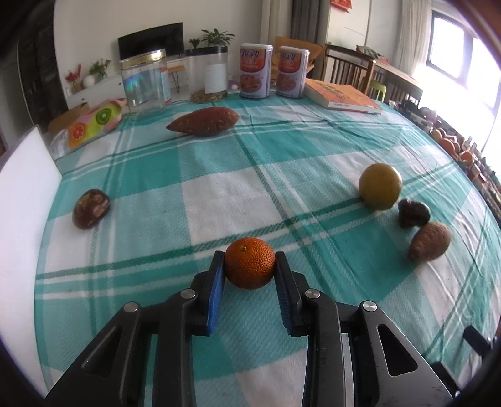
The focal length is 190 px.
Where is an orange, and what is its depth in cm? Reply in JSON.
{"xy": [249, 262], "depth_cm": 10.0}
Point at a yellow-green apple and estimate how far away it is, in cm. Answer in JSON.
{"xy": [380, 186], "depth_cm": 15.3}
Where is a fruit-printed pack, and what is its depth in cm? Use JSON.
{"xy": [93, 124], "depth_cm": 24.3}
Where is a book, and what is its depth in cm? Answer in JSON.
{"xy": [341, 98], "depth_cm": 35.3}
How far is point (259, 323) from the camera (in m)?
0.109
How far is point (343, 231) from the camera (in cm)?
15.7
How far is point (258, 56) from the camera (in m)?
0.282
